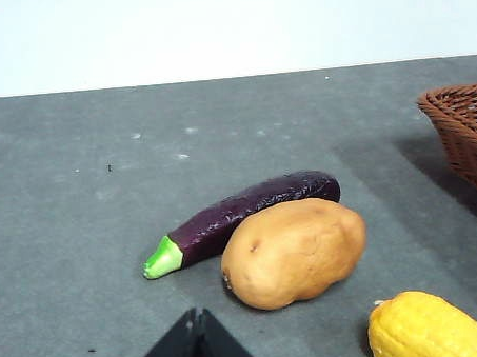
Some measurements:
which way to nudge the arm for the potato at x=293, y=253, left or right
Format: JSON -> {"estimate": "right"}
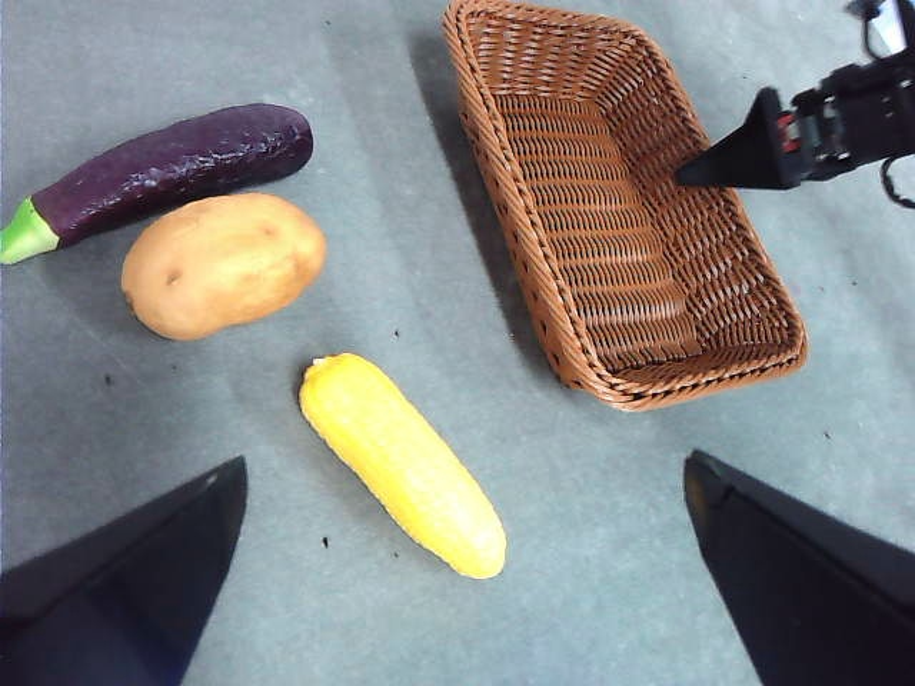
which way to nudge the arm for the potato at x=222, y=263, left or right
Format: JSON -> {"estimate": "left"}
